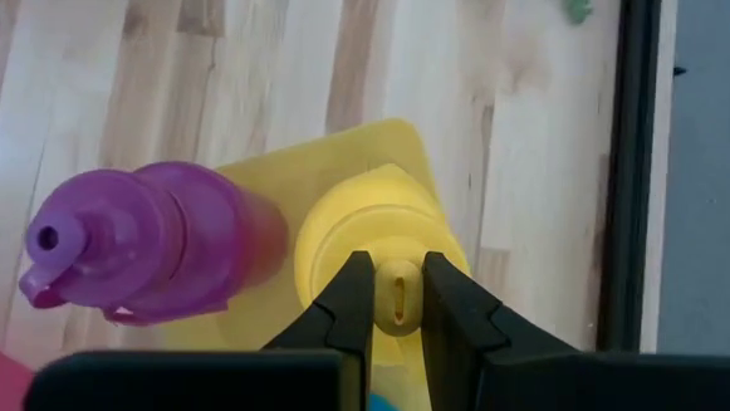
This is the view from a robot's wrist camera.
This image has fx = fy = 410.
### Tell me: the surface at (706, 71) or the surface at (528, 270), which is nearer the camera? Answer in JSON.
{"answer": "surface at (528, 270)"}

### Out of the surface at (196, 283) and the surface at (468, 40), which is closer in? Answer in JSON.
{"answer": "surface at (196, 283)"}

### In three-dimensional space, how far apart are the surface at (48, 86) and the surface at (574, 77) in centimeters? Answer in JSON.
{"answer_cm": 42.6}

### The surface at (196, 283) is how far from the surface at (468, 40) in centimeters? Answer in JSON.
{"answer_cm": 27.8}

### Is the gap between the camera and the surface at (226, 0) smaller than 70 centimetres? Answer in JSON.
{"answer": true}

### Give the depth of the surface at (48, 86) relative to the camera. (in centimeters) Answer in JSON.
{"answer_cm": 32.1}

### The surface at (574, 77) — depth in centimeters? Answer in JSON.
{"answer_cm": 33.0}

